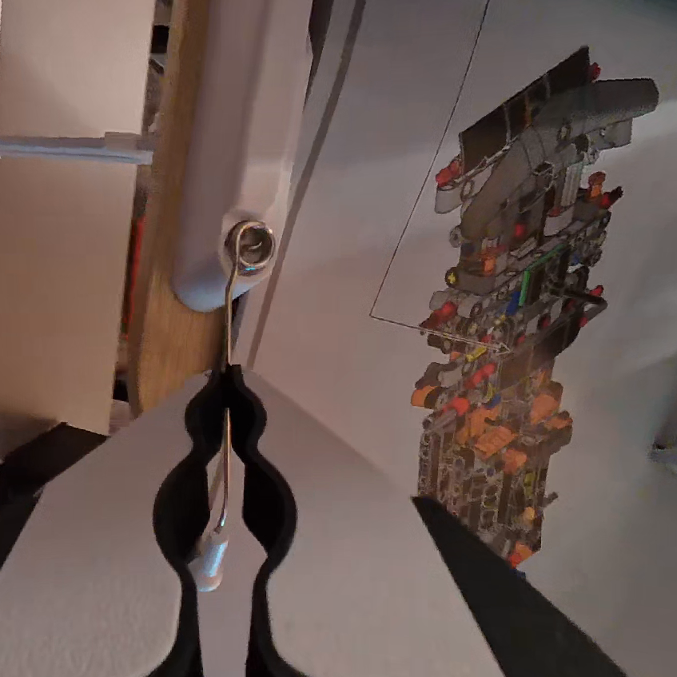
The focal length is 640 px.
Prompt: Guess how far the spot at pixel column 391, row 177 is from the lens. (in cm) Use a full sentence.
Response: From the lens, the spot at pixel column 391, row 177 is about 17.1 centimetres away.

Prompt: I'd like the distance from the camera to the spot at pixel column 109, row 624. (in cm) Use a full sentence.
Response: The distance between the camera and the spot at pixel column 109, row 624 comes out to 6.7 centimetres.

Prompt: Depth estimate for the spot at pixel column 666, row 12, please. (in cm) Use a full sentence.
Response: Relative to the camera, the spot at pixel column 666, row 12 sits at a depth of 19.4 centimetres.

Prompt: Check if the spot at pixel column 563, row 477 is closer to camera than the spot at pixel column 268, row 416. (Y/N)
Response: N

